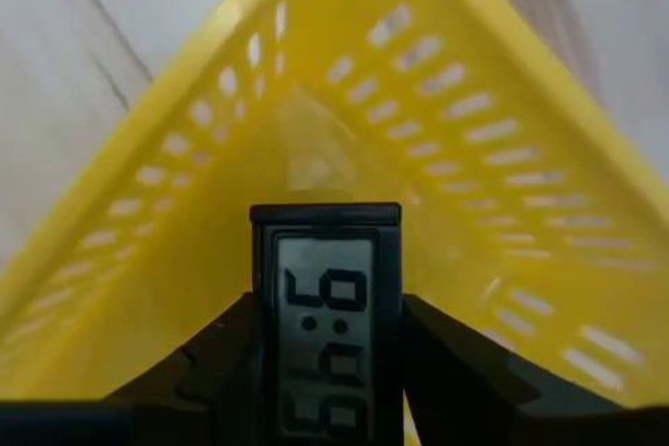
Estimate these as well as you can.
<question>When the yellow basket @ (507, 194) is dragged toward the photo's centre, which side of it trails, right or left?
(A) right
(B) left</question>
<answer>(A)</answer>
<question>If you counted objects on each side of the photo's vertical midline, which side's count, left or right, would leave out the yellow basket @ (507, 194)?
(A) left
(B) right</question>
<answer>(A)</answer>
